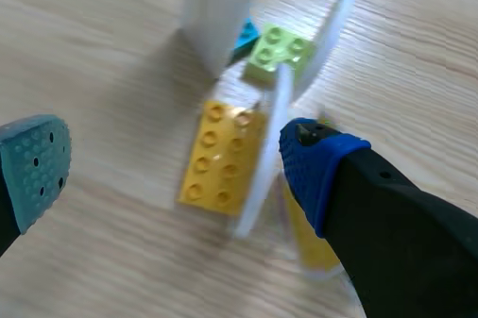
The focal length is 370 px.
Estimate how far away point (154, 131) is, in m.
0.246
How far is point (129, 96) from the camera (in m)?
0.249
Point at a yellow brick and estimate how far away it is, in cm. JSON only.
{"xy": [218, 157], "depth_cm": 22.9}
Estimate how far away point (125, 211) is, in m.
0.234
